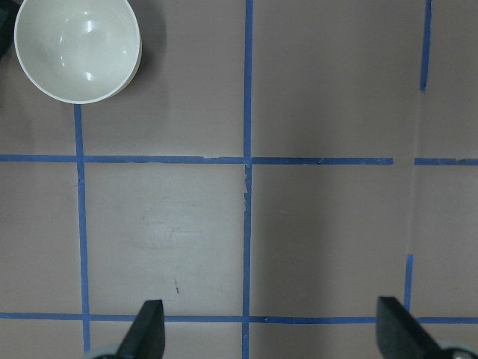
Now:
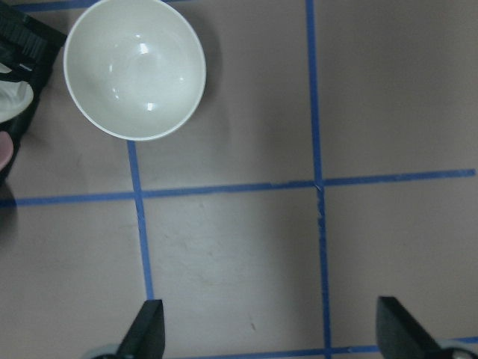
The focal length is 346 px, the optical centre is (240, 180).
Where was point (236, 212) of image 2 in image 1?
[169, 182]
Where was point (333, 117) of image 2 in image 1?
[262, 100]
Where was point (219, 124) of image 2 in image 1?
[159, 99]
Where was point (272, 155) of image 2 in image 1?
[205, 132]
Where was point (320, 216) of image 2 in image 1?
[247, 191]
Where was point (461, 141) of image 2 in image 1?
[378, 132]
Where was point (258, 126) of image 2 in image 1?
[193, 103]
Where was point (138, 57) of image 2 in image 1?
[87, 32]
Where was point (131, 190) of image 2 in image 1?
[74, 154]
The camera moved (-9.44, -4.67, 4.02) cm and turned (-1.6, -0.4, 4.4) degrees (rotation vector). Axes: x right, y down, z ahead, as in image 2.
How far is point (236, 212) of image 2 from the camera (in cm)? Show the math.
Match in image 1: (169, 182)
Lens distortion: small
With the camera's turn undone = (169, 182) rotated by (1.6, 0.4, -4.4) degrees = (172, 178)
Shift in x = 172 - 236 = -64 px
Pixels from centre = 172 - 240 = -68 px
Depth = (focal length * move right - pixels from centre * move ahead) / shift = (346 * (-9.44) - (-68) * 4.02) / (-64) = (-3266.24 - (-273.36)) / (-64) = -2992.88 / (-64) = 46.8 cm
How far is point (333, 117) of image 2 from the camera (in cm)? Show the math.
Match in image 1: (262, 100)
Lens distortion: small
With the camera's turn undone = (262, 100) rotated by (1.6, 0.4, -4.4) degrees = (258, 88)
Shift in x = 258 - 333 = -75 px
Pixels from centre = 258 - 240 = 18 px
Depth = (focal length * move right - pixels from centre * move ahead) / shift = (346 * (-9.44) - 18 * 4.02) / (-75) = (-3266.24 - 72.36) / (-75) = -3338.6 / (-75) = 44.5 cm
